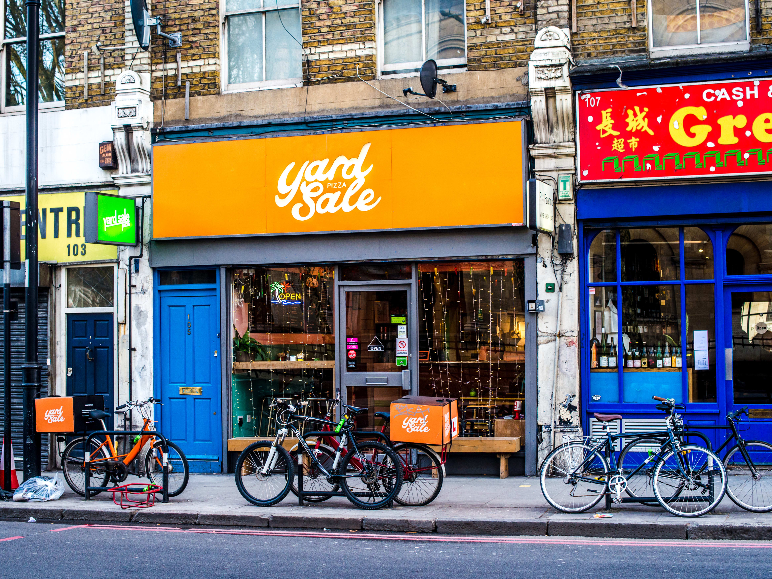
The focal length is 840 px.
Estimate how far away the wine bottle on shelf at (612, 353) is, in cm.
1088.3
